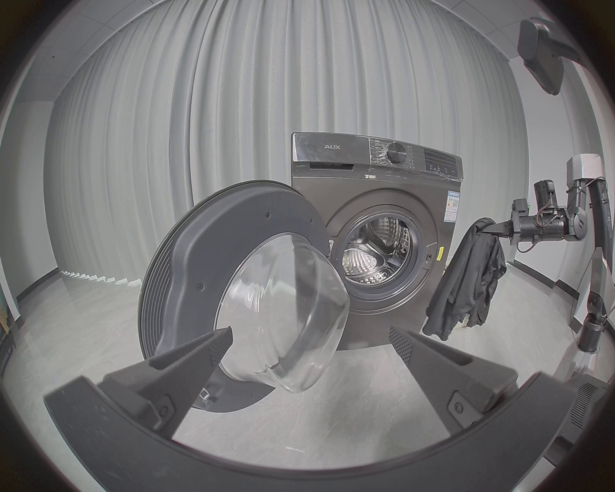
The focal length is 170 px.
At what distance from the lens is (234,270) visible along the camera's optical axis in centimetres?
20.0

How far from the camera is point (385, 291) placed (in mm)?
585

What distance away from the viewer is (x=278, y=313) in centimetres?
21.5

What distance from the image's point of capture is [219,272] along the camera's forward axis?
180 mm

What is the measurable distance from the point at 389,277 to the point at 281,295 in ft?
1.868

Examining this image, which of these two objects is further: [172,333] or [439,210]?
[439,210]

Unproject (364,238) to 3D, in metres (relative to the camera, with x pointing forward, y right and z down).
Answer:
(0.815, 0.286, -0.039)

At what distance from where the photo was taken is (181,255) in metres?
0.144

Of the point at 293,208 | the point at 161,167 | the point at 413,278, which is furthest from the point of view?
the point at 161,167

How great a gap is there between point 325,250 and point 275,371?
31.1 cm

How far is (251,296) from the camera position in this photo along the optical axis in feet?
0.662

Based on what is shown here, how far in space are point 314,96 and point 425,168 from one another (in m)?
0.777

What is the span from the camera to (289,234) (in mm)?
287

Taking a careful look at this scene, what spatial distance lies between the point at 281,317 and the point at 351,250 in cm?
68.0

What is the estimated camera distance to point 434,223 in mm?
493

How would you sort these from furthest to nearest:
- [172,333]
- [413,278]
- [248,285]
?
[413,278] → [248,285] → [172,333]

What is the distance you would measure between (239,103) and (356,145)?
0.817m

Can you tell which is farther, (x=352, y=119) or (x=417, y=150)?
(x=352, y=119)

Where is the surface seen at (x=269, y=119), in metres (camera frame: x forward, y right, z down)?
(0.803, -0.217, -0.729)

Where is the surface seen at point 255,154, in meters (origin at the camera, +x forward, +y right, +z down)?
(0.863, -0.298, -0.529)

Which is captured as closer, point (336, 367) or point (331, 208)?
point (331, 208)

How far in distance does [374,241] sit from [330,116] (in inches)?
30.22

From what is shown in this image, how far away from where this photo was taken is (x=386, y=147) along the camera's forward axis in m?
0.408
